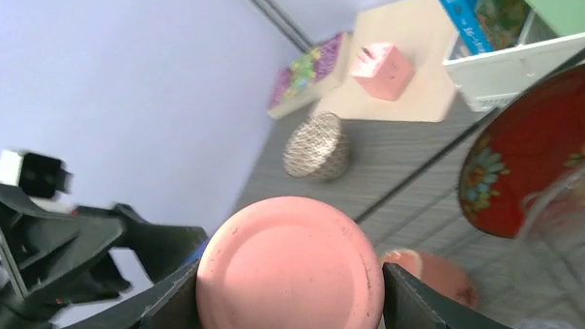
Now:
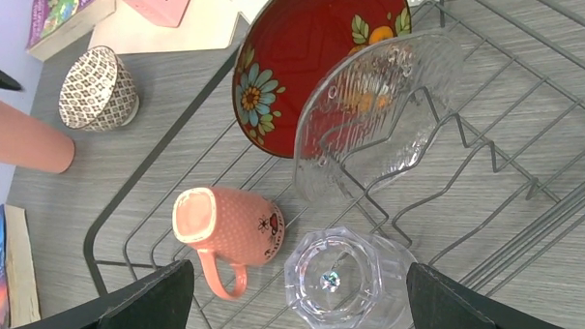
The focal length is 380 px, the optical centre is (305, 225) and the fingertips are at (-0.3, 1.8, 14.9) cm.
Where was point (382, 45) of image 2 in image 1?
out of view
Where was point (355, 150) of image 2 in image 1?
[584, 244]
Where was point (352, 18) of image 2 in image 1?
out of view
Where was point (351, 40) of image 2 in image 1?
out of view
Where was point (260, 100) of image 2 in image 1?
[482, 179]
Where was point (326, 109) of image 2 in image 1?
[561, 198]
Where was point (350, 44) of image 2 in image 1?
out of view
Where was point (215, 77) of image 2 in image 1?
[439, 153]
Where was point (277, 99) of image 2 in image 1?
[499, 179]
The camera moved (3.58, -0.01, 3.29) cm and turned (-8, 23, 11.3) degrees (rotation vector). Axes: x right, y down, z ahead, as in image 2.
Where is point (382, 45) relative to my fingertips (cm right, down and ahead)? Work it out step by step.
Same point in image 1: out of view, so can't triangulate
Estimated depth ≈ 21.8 cm
Right of the camera = (x - centre x) * depth / focal length = (382 - 305) * 21.8 / 380 = 4.4 cm
Down from the camera = (y - centre y) * depth / focal length = (45 - 225) * 21.8 / 380 = -10.3 cm
From the fingertips = (right, down, depth) - fingertips = (4.4, -10.3, 21.8) - (-0.3, 1.8, 14.9) = (4.7, -12.1, 6.9) cm
Between the fingers? no
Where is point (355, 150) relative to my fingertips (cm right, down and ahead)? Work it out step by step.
Same point in image 1: (584, 244)
Lens distortion: small, but the point shifts too little to triangulate reliably
Estimated depth ≈ 27.6 cm
Right of the camera = (x - centre x) * depth / focal length = (355 - 305) * 27.6 / 380 = 3.6 cm
Down from the camera = (y - centre y) * depth / focal length = (150 - 225) * 27.6 / 380 = -5.4 cm
From the fingertips = (right, down, depth) - fingertips = (3.6, -5.4, 27.6) - (-0.3, 1.8, 14.9) = (3.9, -7.2, 12.7) cm
Between the fingers? no
